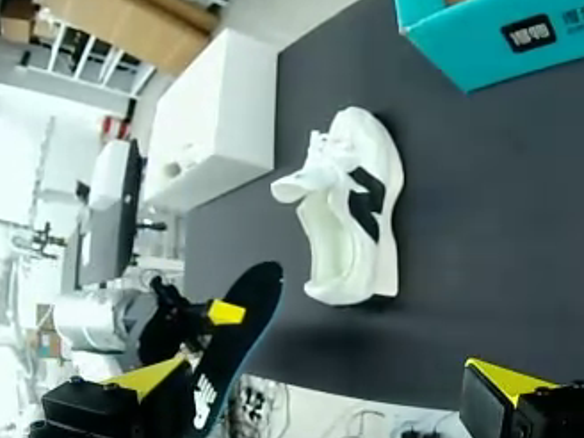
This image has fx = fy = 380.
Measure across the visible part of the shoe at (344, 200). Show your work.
Actual size ≈ 23.4 cm
Edges: (322, 133), (375, 294)
Apparent size = sqrt((375 - 322)^2 + (294 - 133)^2) = 169 px
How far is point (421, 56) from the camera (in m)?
0.523
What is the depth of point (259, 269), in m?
0.507
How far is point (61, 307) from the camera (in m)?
0.517
